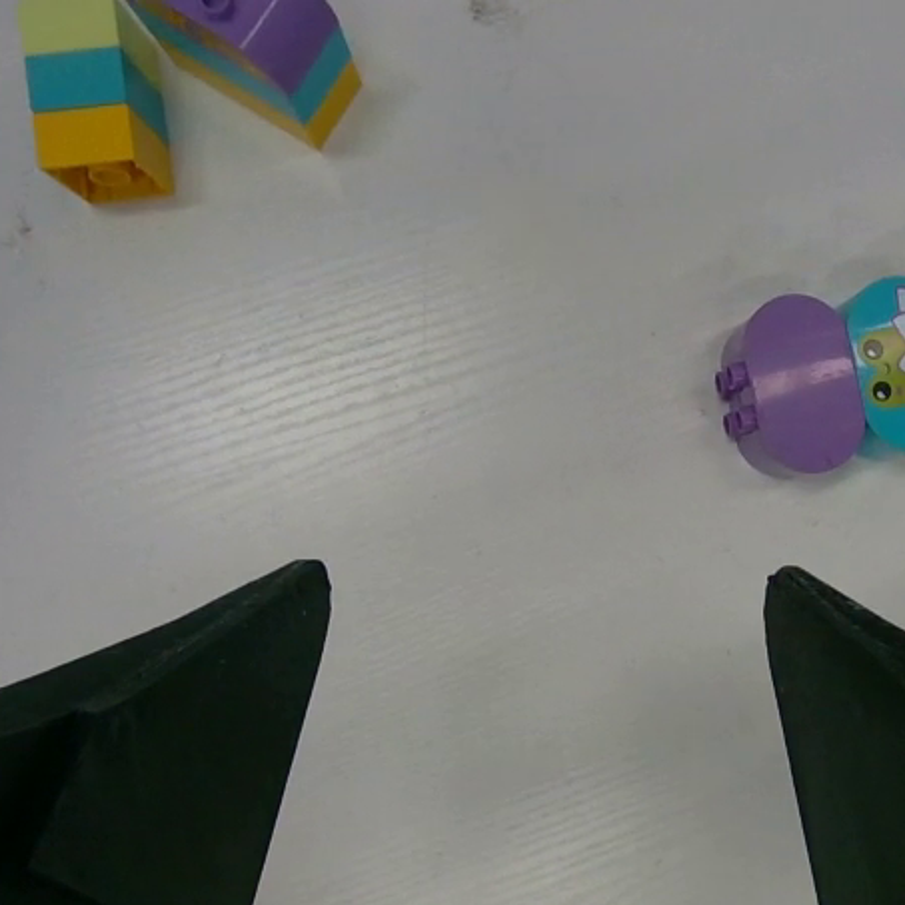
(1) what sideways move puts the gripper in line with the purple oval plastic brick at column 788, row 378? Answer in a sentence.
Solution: To line the gripper up with the purple oval plastic brick at column 788, row 378, it needs to move 80 millimeters to the right.
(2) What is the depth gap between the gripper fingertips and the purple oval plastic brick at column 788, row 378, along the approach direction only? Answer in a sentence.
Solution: Along where the gripper points, the separation between its tips and the purple oval plastic brick at column 788, row 378 is 120 millimeters.
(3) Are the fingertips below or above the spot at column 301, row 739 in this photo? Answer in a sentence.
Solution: In the photo, the fingertips are above the spot at column 301, row 739.
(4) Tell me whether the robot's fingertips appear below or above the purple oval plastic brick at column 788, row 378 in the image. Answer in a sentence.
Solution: The robot's fingertips appear below the purple oval plastic brick at column 788, row 378 in the image.
